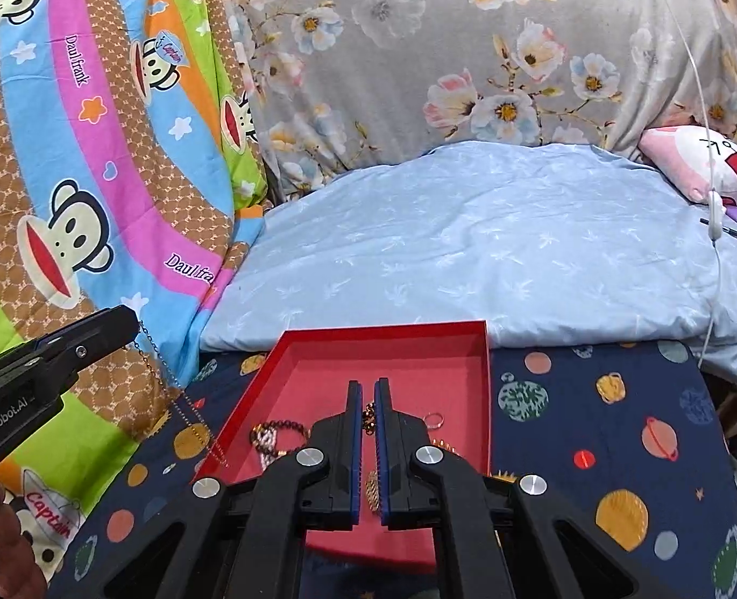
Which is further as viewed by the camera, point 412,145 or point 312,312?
point 412,145

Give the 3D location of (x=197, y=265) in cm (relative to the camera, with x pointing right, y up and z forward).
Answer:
(-32.8, 6.8, 58.1)

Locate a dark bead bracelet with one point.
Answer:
(275,432)

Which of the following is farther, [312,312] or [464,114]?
[464,114]

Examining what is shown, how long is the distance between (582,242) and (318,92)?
0.898m

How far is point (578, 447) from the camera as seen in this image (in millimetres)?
226

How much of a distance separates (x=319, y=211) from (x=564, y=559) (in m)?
0.884

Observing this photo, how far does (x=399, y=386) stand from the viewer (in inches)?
13.76

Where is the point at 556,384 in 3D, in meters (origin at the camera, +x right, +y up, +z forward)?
(0.191, -0.085, 0.292)

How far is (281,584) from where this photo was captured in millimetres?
40

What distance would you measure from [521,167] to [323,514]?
3.141ft

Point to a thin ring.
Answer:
[434, 420]

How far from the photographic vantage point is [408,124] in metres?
0.956

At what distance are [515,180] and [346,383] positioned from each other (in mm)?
678

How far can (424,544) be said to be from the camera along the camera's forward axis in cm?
19.8

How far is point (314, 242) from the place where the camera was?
0.672 m

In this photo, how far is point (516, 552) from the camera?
0.175ft

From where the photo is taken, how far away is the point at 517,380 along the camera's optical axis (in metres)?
0.312

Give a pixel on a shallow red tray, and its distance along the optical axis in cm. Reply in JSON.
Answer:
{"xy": [420, 340], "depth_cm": 36.2}

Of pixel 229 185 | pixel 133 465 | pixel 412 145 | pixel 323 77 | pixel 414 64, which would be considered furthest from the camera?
pixel 412 145
